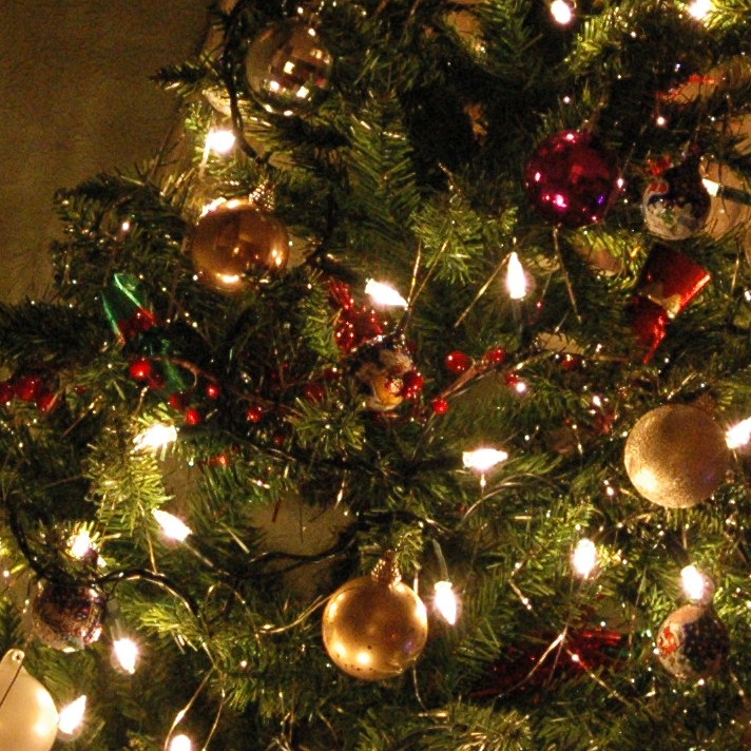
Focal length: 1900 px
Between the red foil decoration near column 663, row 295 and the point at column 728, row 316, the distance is 61 mm.
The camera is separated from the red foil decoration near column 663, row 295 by 1177 mm.
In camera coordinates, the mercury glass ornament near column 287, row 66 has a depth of 1110 mm.
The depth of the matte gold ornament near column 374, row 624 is 1065 mm.
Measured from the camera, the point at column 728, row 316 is 1217 mm away.
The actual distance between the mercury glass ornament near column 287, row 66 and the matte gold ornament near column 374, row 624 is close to 324 mm.
